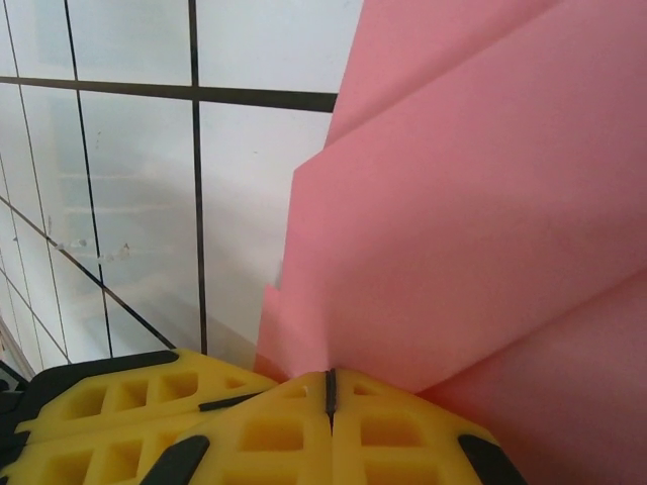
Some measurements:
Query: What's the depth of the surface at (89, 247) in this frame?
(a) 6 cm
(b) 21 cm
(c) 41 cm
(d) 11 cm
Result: b
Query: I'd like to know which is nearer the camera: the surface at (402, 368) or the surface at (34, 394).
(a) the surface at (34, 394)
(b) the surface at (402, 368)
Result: b
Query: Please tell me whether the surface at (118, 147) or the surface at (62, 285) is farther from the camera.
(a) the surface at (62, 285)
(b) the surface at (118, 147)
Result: a
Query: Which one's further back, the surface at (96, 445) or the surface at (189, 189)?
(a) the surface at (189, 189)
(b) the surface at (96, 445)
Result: a
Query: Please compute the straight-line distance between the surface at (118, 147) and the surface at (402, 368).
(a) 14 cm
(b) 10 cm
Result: a
